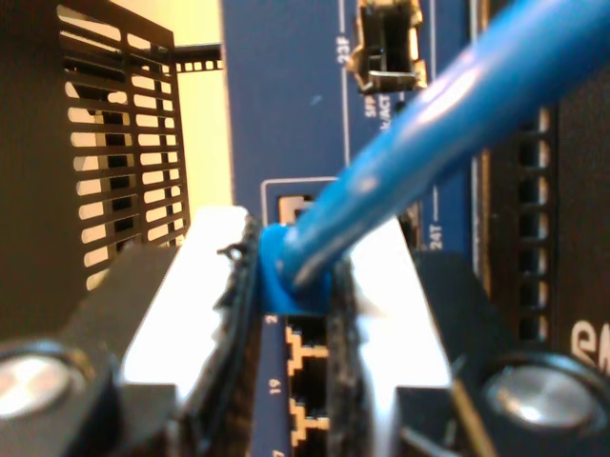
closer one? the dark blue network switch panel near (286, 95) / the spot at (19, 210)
dark blue network switch panel near (286, 95)

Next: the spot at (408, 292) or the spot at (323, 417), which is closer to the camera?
spot at (408, 292)

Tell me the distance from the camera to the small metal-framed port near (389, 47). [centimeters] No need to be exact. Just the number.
10

